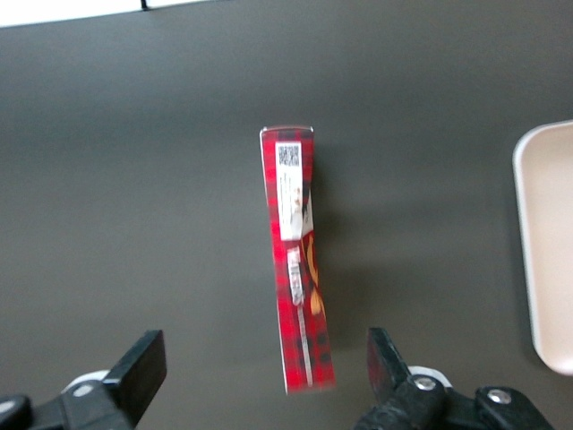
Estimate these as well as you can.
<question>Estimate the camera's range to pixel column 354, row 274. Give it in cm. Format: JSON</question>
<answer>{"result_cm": 38}</answer>
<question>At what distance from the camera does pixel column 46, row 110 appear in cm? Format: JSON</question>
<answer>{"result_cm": 37}</answer>
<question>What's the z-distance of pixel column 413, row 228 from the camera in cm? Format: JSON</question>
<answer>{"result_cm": 38}</answer>
